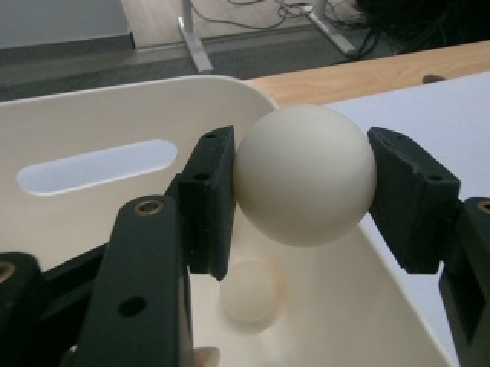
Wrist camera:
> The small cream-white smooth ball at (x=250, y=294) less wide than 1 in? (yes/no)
no
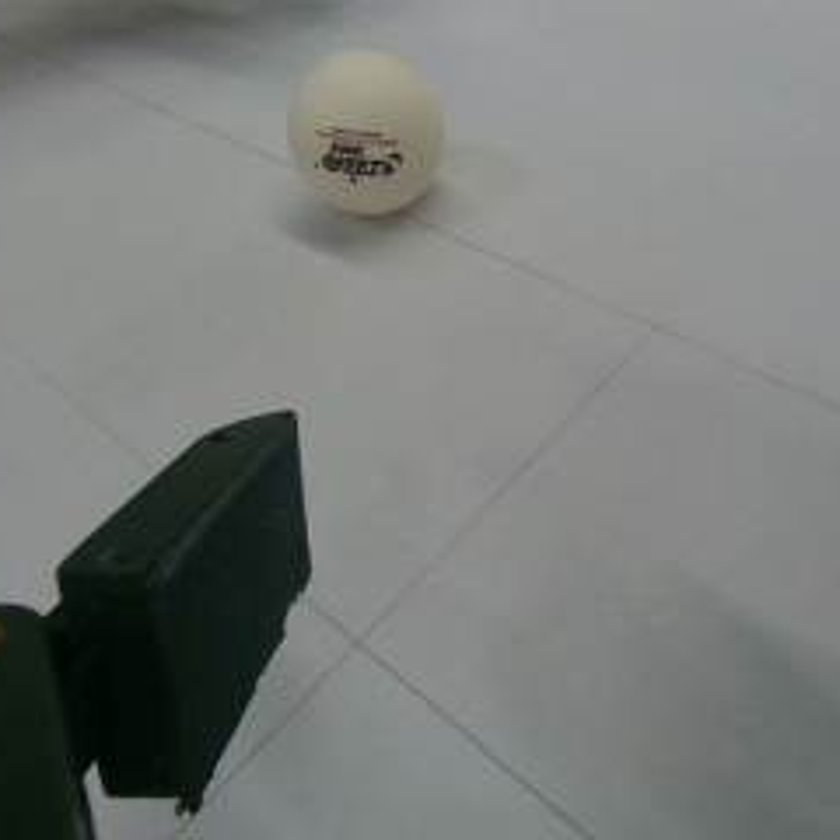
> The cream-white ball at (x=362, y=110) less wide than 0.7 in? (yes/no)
no
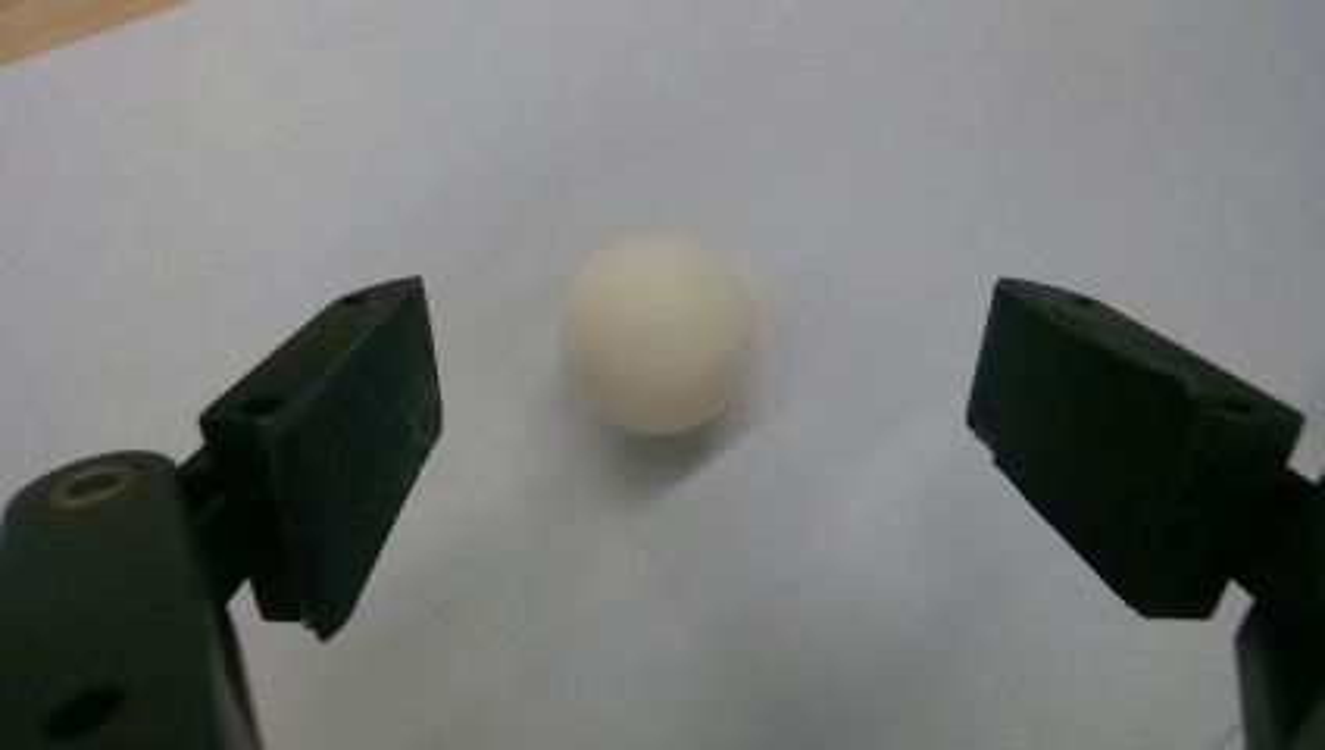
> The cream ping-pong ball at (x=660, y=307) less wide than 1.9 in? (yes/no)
yes
